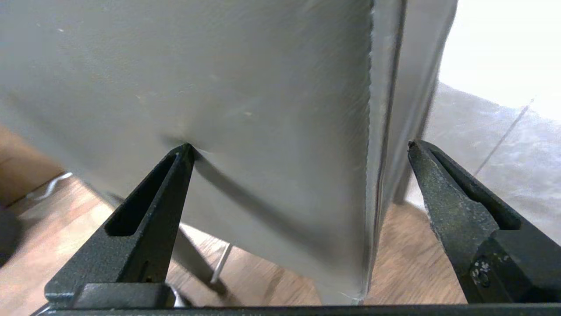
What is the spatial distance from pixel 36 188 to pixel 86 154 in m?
1.184

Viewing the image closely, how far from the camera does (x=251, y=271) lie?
0.776 m

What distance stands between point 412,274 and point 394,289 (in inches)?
2.37

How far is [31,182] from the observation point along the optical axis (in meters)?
1.085

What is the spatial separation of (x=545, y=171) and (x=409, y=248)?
0.453 metres

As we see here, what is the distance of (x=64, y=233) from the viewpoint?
0.991 metres

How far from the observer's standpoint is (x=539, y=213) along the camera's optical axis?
732 millimetres

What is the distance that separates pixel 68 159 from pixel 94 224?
0.872 m

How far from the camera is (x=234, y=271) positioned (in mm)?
787

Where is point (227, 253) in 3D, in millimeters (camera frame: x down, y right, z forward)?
(263, -157, 820)

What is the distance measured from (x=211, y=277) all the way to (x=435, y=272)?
1.789 ft

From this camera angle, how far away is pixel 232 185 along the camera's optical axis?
0.145 metres

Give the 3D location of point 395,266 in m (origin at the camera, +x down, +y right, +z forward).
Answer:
(0.263, 0.287, 0.715)

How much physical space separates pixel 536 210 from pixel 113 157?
0.961m

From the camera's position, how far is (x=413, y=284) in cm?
68.4

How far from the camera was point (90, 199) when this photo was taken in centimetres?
106.1

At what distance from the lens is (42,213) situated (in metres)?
1.063

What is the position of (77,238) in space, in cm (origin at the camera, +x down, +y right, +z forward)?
(26.5, -70.2, 97.2)
